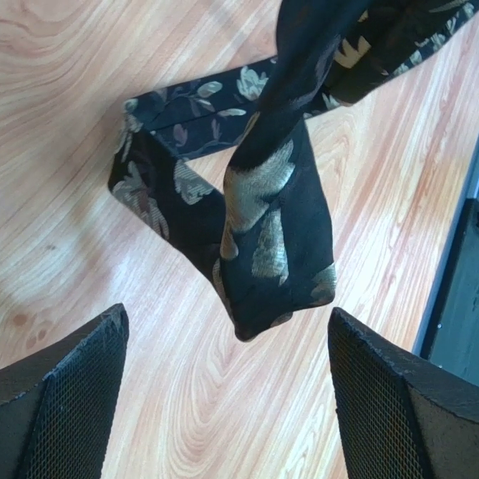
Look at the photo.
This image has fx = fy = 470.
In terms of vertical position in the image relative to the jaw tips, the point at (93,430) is further down.
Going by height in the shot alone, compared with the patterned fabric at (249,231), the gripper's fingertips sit lower.
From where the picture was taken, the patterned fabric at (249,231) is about 4 in away.
